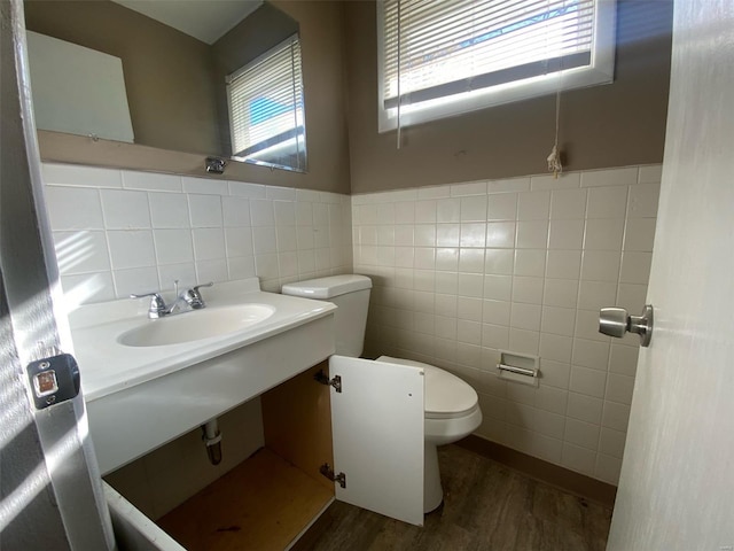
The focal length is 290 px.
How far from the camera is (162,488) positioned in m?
1.01

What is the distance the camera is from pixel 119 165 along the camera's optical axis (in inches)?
32.6

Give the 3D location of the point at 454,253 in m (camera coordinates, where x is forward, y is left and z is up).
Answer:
(1.31, -0.40, 0.10)

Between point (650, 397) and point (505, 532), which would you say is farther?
point (505, 532)

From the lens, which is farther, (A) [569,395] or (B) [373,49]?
(B) [373,49]

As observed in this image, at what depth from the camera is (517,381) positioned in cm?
122

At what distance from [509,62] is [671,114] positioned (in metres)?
0.83

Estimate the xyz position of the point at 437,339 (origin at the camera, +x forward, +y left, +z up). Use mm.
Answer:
(1407, -343, -309)

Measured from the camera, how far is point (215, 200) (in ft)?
3.38

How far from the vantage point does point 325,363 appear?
3.34ft

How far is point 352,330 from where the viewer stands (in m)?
1.31

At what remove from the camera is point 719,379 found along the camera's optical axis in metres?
0.21

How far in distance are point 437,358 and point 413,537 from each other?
2.23 feet

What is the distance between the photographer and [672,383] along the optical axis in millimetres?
315

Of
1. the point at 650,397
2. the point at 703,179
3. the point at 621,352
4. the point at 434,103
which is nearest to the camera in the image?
the point at 703,179

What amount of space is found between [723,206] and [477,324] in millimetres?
1115

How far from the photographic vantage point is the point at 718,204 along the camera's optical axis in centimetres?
24

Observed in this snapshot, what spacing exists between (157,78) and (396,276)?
46.2 inches

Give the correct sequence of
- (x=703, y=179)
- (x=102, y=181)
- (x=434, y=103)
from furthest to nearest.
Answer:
(x=434, y=103) > (x=102, y=181) > (x=703, y=179)

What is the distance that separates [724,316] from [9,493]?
58cm

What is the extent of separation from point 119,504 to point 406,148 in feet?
4.75

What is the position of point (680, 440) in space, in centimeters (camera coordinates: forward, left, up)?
(27, -29, -15)

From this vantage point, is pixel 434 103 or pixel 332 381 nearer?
pixel 332 381
